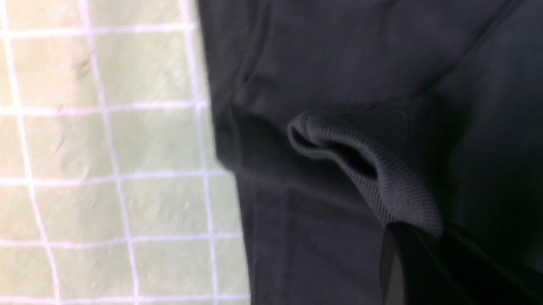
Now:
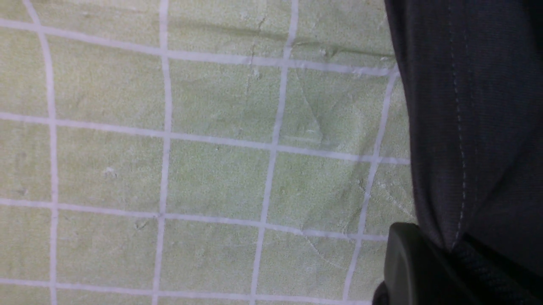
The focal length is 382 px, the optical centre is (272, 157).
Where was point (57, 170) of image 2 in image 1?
out of view
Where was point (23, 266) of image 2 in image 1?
out of view
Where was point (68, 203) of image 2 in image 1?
out of view
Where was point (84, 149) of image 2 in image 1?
out of view
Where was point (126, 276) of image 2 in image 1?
out of view
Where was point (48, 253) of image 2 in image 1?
out of view
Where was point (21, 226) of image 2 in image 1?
out of view
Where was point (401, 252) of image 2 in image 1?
on the gripper
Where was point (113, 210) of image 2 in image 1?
out of view
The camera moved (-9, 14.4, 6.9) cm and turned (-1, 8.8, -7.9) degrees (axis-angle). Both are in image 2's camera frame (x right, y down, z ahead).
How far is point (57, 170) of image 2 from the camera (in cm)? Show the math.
Match in image 1: out of view, so can't triangulate
Estimated depth ≈ 17.0 cm
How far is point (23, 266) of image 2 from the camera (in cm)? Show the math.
Match in image 1: out of view, so can't triangulate
Estimated depth ≈ 18.1 cm
